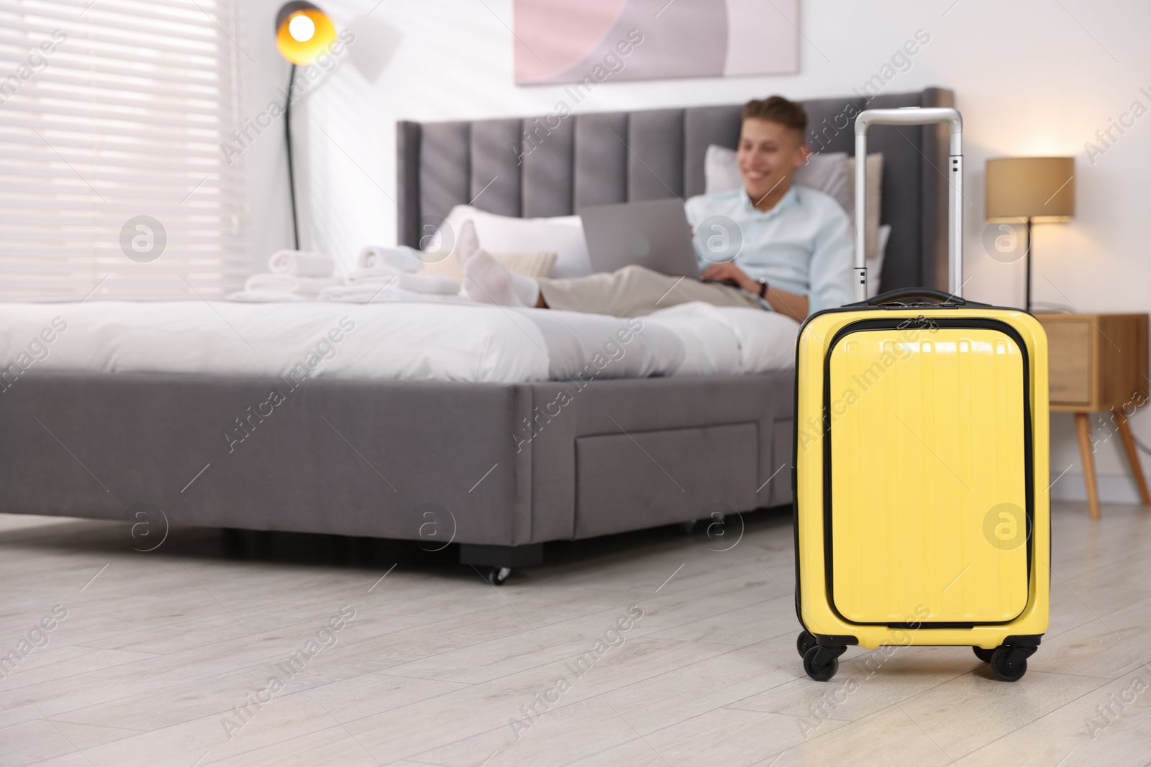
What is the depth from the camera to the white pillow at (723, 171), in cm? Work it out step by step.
Edge pixels: (712, 144), (712, 193)
Real size across the line of sight ~ 16.2 cm
Size in pixels = 193 - 144 = 49 px
Focal length ~ 1250 px
Distance = focal length * real size / size in pixels = 1250 * 16.2 / 49 = 413.3 cm
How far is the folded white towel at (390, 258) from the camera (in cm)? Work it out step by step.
Edge pixels: (358, 257), (423, 262)
Real size across the line of sight ~ 16.6 cm
Size in pixels = sqrt((423 - 358)**2 + (262 - 257)**2) = 65 px
Distance = focal length * real size / size in pixels = 1250 * 16.6 / 65 = 319.2 cm
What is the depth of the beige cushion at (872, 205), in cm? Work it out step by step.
Edge pixels: (868, 154), (868, 258)
Real size across the line of sight ~ 32.9 cm
Size in pixels = 258 - 154 = 104 px
Distance = focal length * real size / size in pixels = 1250 * 32.9 / 104 = 395.4 cm
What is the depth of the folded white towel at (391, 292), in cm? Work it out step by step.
Edge pixels: (316, 297), (465, 298)
Real size across the line of sight ~ 33.5 cm
Size in pixels = sqrt((465 - 316)**2 + (298 - 297)**2) = 149 px
Distance = focal length * real size / size in pixels = 1250 * 33.5 / 149 = 281.0 cm
